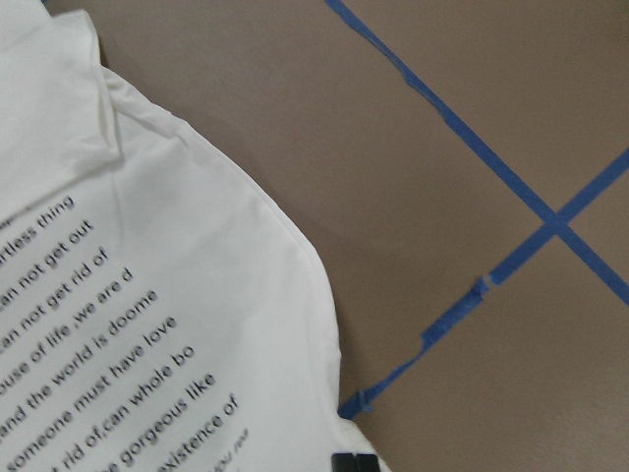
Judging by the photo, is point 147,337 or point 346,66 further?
point 346,66

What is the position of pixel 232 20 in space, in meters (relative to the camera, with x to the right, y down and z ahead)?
(-0.065, -0.168, 0.356)

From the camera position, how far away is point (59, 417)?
0.929 ft

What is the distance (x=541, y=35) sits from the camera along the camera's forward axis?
1.102ft

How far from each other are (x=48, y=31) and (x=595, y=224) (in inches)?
16.77

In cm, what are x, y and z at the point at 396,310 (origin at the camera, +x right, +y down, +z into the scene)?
(5.3, 5.0, 30.0)

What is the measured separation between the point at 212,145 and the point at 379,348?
0.612 ft

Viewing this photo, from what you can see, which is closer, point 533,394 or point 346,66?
point 533,394

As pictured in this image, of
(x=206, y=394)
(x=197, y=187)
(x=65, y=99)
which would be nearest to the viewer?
(x=206, y=394)

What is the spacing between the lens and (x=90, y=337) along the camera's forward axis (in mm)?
294

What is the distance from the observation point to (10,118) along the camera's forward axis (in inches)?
13.23

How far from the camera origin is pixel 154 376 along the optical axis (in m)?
0.286

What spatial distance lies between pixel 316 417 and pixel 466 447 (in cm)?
10.6

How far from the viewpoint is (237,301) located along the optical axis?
0.974 ft

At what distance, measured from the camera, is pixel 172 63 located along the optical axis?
0.351 m

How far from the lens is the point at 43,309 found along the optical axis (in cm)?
29.9

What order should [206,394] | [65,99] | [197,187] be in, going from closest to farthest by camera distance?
[206,394]
[197,187]
[65,99]

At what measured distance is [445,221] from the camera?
12.22 inches

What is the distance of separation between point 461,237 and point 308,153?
4.80 inches

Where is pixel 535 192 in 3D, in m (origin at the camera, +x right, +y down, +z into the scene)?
(0.150, -0.029, 0.311)

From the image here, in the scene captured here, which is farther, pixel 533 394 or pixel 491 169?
pixel 491 169

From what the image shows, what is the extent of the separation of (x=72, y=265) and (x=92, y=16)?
0.206 m

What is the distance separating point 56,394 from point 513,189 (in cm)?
32.9
